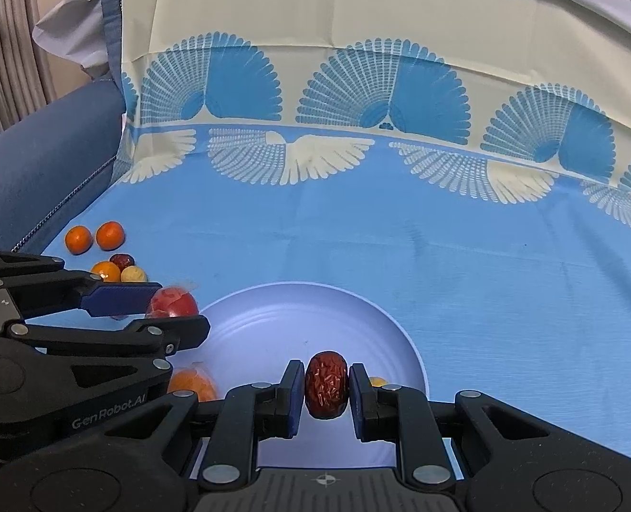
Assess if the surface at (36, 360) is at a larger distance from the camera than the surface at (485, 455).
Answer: Yes.
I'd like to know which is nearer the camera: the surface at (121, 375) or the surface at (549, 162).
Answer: surface at (121, 375)
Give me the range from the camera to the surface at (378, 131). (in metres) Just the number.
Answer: 0.55
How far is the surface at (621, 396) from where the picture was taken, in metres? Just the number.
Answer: 0.21
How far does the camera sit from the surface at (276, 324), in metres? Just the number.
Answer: 0.30
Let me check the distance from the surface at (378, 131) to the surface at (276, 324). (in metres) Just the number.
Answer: 0.39
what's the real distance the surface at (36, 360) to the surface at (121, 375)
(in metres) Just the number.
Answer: 0.03
